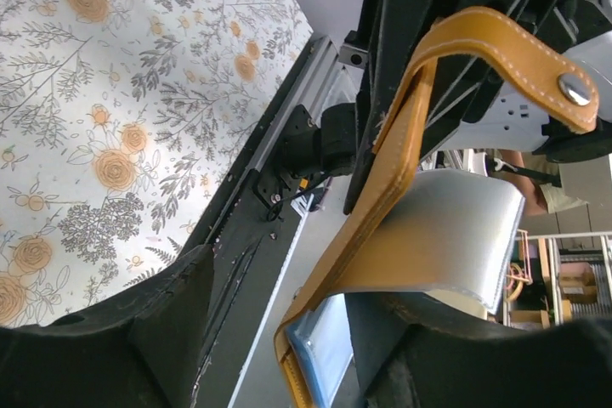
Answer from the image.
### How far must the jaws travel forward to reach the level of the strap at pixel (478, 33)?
I'd say 0.5 centimetres.

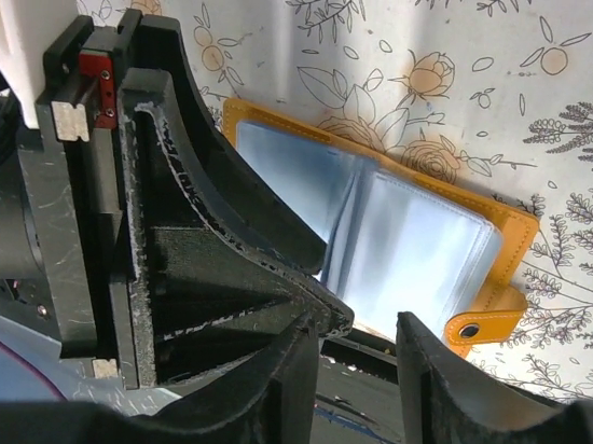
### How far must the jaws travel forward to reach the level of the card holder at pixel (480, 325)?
I'd say 3.7 centimetres.

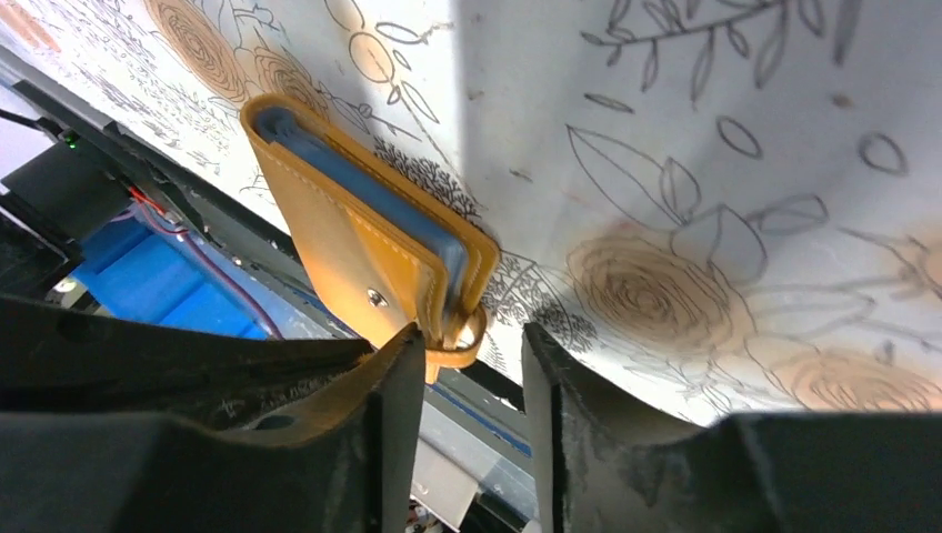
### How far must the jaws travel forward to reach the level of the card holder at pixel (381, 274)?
I'd say 0.6 centimetres.

